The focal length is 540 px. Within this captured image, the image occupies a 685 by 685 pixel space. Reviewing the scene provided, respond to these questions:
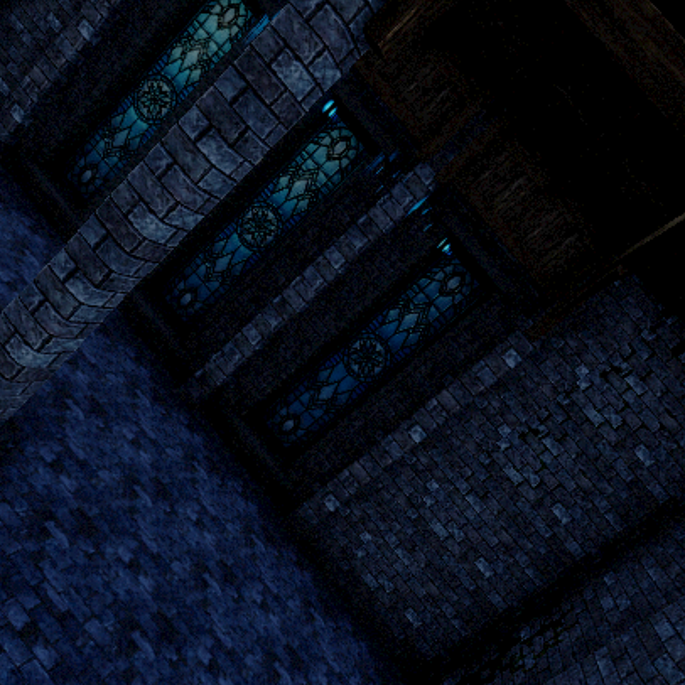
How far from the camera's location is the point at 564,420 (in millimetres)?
8213

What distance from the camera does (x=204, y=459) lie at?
9.02 meters

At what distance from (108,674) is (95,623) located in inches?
20.6

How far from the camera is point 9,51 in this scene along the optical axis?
1075cm

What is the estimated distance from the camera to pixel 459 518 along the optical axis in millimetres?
8613

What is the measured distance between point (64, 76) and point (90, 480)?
7.65 meters

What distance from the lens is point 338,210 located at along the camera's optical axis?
30.8ft

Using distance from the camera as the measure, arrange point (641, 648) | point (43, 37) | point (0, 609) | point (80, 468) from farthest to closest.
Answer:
point (43, 37)
point (80, 468)
point (641, 648)
point (0, 609)

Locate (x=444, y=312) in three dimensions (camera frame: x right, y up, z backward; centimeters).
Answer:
(176, 45, -914)

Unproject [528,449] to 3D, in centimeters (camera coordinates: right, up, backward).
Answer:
(301, -175, -834)

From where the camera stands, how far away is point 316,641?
7727mm

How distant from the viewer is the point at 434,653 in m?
8.70

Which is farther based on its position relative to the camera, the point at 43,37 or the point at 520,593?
the point at 43,37

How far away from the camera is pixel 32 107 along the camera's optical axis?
34.8 feet

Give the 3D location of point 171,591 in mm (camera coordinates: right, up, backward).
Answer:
(-2053, -3034, -6379)

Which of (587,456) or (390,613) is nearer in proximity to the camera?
(587,456)

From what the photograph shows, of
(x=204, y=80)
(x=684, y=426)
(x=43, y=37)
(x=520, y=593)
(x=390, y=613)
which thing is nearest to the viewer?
(x=684, y=426)

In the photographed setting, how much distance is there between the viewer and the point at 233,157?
4.55 metres

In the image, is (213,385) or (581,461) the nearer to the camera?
(581,461)

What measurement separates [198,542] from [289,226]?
549 cm

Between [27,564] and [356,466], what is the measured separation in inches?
196

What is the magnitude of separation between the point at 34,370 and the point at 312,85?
3.46 metres

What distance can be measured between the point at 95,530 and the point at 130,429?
6.87ft
